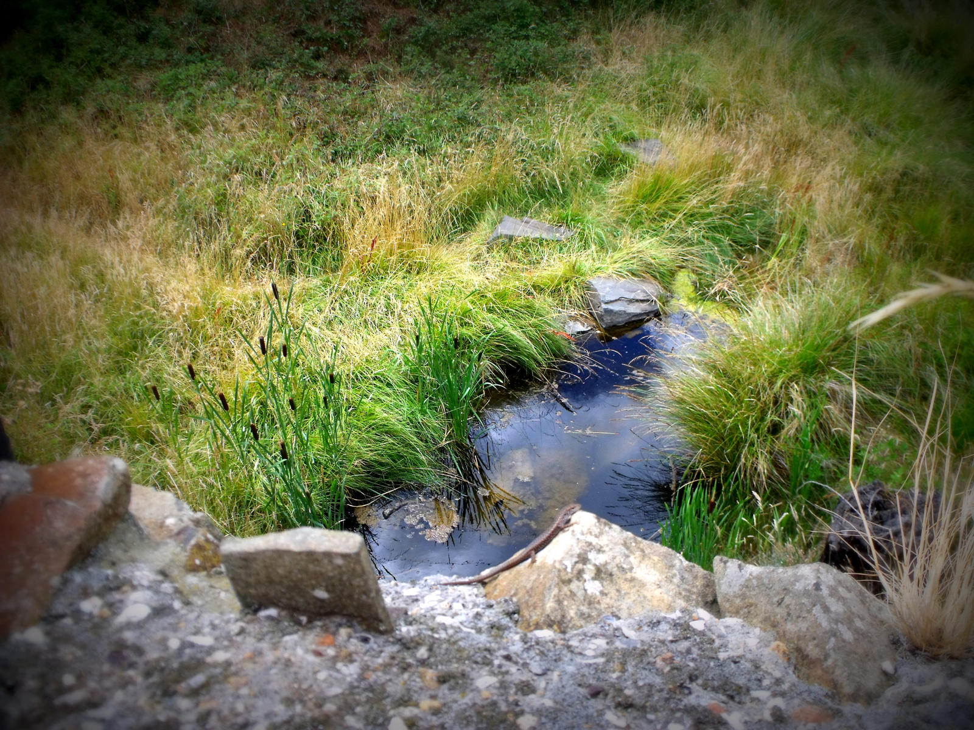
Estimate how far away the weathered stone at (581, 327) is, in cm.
442.6
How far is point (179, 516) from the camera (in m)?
1.77
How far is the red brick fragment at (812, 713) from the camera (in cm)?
137.2
